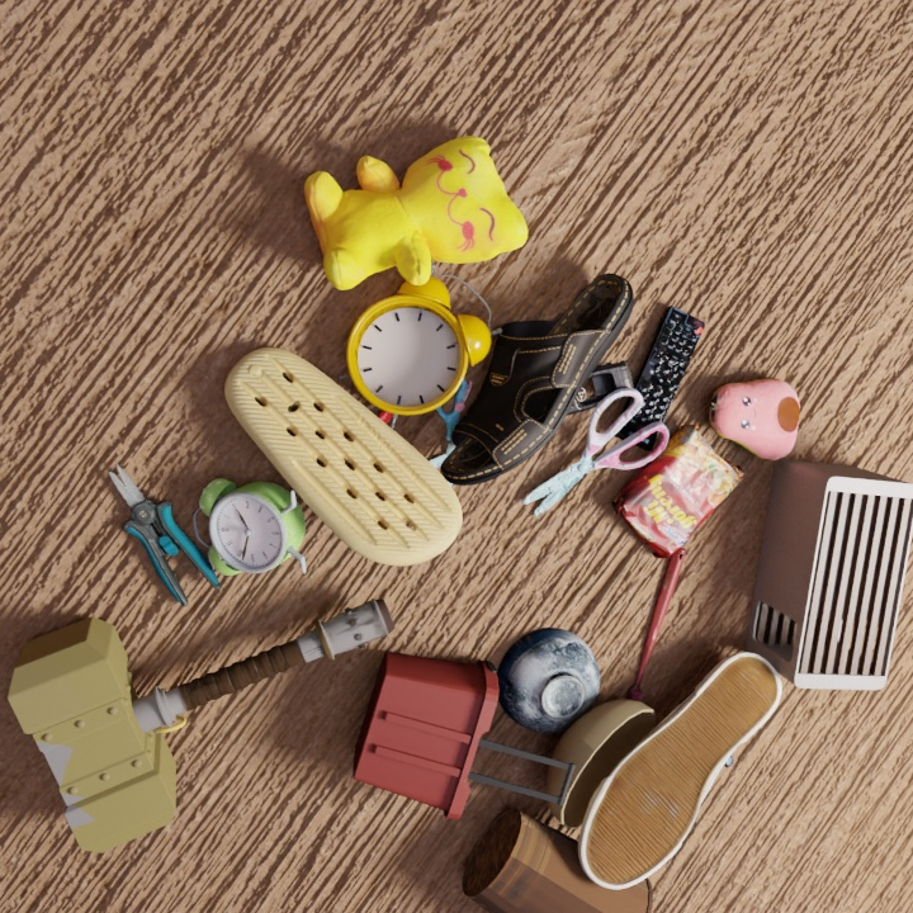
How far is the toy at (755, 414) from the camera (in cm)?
126.1
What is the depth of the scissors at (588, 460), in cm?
120.3
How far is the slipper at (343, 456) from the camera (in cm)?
110.6
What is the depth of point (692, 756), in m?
1.21
